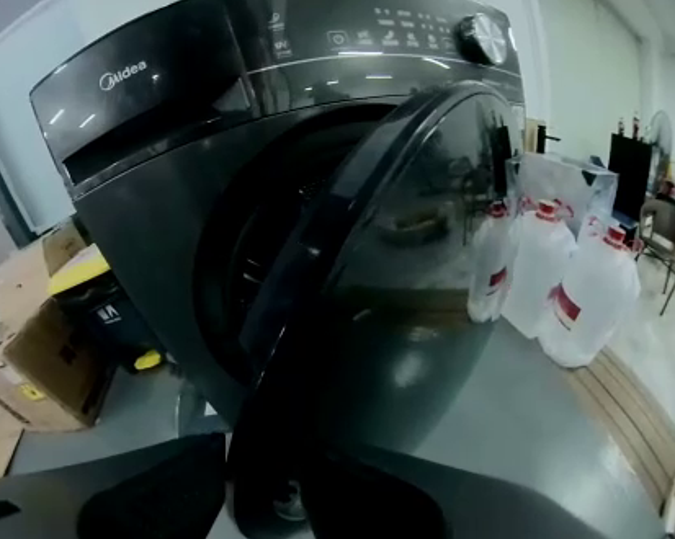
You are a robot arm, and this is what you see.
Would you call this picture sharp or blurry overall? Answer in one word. Blurry
Give me the range from the camera to the spot at (239,257). In centimetres, please. Leave out the unit. 25.4
Distance from the spot at (192,247) to the dark washer located at (241,103)? In centimetres, please. Leave out the unit. 14.4
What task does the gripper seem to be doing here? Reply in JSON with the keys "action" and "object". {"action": "opening or closing", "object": "washing machine door"}
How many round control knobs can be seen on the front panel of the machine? There is one round knob on the panel.
